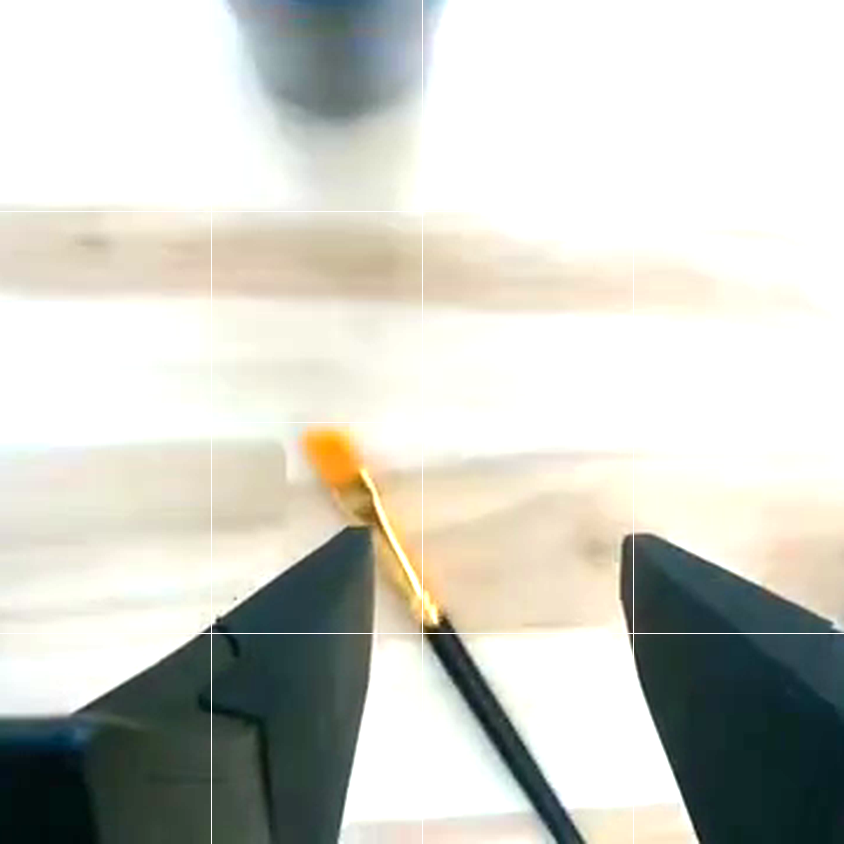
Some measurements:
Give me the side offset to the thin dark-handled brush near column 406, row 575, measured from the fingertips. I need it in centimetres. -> For the thin dark-handled brush near column 406, row 575: 1.5 cm to the left.
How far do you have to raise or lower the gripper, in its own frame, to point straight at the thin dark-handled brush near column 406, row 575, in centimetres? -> About 2.7 cm down.
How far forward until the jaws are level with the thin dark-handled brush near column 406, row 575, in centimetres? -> 4.1 cm forward.
